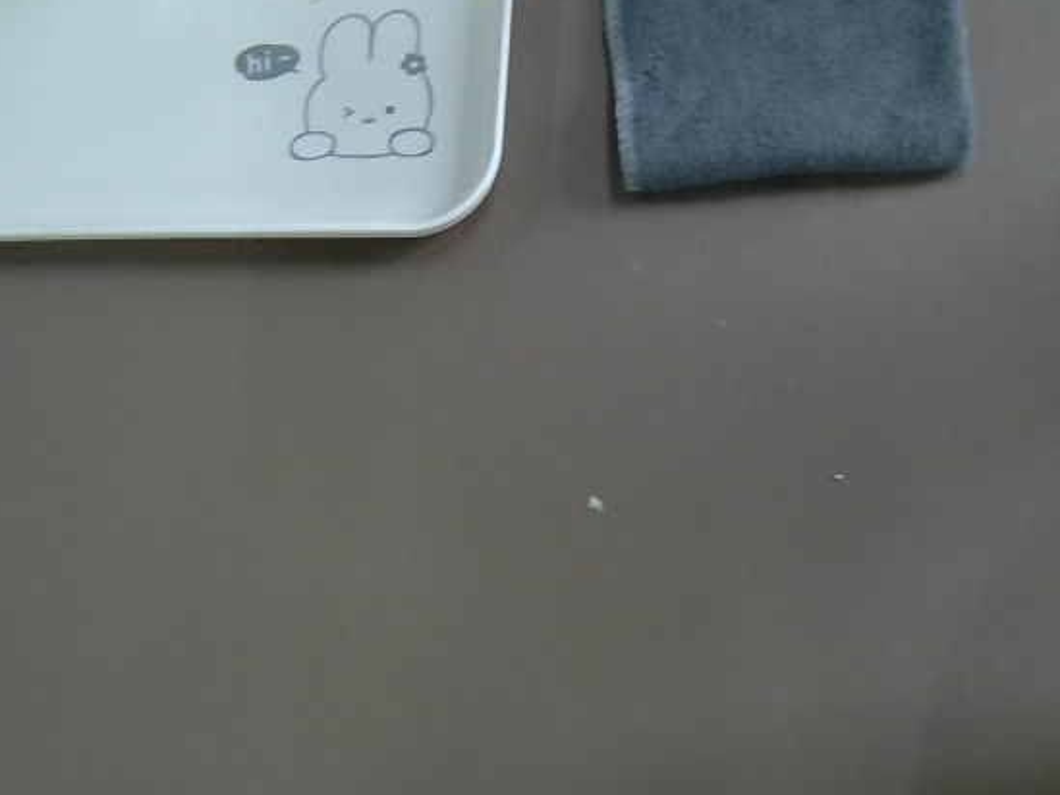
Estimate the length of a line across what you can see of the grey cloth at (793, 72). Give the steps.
Actual size ~ 12.2 cm
Opposite edges: (615, 84), (966, 62)
Apparent size = sqrt((966 - 615)**2 + (84 - 62)**2) = 352 px
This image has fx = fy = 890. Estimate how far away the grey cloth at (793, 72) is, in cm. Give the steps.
Distance from the camera = focal length * actual size / apparent size = 890 * 12.2 / 352 = 30.8 cm
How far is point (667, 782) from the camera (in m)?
0.303
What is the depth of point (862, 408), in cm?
31.0
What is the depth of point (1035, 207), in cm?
31.0
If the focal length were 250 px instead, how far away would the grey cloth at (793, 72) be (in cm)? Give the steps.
Distance from the camera = focal length * actual size / apparent size = 250 * 12.2 / 352 = 8.7 cm
